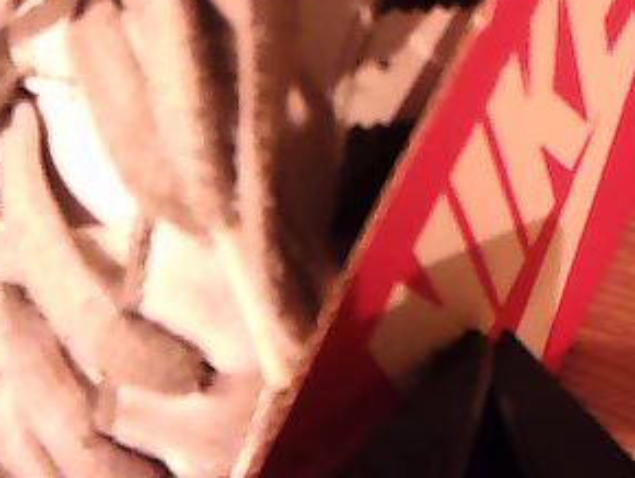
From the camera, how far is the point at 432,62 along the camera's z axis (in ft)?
0.353

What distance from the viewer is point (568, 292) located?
0.157 metres

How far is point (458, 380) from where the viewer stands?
0.371 feet

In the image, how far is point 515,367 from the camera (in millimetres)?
117

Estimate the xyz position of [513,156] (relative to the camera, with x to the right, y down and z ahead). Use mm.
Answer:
(23, -10, 116)

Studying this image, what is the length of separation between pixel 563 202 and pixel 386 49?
43mm

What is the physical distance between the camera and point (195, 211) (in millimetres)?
108

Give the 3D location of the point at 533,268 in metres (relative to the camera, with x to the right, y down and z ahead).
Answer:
(0.030, 0.004, 0.137)

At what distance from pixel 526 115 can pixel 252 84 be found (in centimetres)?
3.3

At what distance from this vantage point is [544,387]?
111mm

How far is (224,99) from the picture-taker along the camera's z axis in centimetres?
10.6

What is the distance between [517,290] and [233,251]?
46 mm

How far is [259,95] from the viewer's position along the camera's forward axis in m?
0.104

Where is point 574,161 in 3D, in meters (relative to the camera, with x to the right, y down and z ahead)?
(0.035, -0.011, 0.134)

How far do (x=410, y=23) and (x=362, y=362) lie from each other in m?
0.037

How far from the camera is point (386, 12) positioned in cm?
10.6
